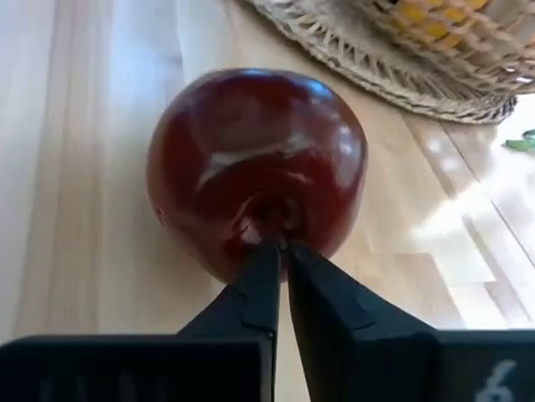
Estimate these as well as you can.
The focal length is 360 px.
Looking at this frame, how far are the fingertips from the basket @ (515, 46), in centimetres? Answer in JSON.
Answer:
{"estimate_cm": 28.5}
